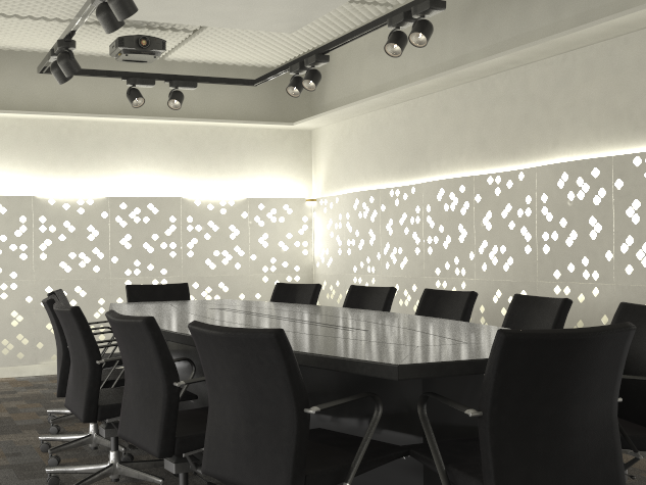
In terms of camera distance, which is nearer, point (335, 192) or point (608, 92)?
point (608, 92)

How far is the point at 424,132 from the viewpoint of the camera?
252 inches

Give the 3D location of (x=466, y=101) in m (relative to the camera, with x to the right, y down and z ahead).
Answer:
(0.93, -0.91, 5.94)

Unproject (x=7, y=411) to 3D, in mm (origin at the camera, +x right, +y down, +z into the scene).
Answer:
(-1915, 1029, 5378)

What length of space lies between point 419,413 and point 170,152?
5.39 meters

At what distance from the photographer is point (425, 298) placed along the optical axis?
14.8ft

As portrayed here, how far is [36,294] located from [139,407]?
424cm

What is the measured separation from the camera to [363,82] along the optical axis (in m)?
7.19

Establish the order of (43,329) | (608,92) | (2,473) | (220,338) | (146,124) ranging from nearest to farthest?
(220,338), (2,473), (608,92), (43,329), (146,124)

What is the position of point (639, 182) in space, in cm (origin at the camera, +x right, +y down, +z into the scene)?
(154, -29, 454)

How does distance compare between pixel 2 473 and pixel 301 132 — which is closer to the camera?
pixel 2 473

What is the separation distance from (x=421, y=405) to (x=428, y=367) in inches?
6.5

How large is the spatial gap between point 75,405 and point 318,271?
4364 millimetres

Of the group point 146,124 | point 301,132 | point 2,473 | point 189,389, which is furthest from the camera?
point 301,132

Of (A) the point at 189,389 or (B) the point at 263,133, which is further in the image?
(B) the point at 263,133

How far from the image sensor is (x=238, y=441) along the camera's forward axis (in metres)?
2.46

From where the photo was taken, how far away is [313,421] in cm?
309

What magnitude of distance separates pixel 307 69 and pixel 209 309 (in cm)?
159

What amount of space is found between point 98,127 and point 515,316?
4.47 m

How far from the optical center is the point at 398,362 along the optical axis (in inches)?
93.1

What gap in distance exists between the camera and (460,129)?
19.7ft

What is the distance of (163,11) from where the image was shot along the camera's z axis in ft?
14.7

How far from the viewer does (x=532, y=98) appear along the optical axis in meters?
5.36
